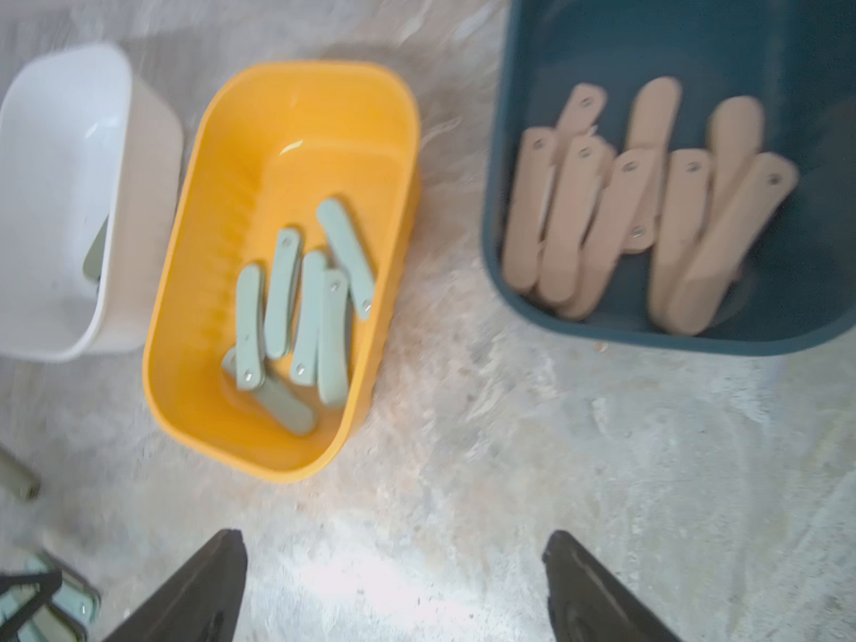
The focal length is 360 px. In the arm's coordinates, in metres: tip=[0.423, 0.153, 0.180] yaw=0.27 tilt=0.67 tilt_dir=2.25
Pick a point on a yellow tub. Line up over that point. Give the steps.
Yellow tub: pixel (307, 130)
Spot straight below the gripper: (463, 451)
Gap right in the image ≈ -0.117 m
Gap up in the image ≈ 0.233 m
Image right, in the arm's axes = (cos(yaw), sin(yaw)) = (cos(0.27), sin(0.27)) = (0.964, 0.267)
Image up, in the arm's axes = (-sin(yaw), cos(yaw)) = (-0.267, 0.964)
Move = gap right × image right + gap up × image up = -0.117 × (0.964, 0.267) + 0.233 × (-0.267, 0.964) = (-0.175, 0.193) m
Target = tip + move = (0.423, 0.153) + (-0.175, 0.193) = (0.248, 0.346) m
Length of the move = √((-0.175)² + 0.193²) = 0.261 m
Lined up before moving (within 0.02 m)? 0.261 ≥ 0.02, so no
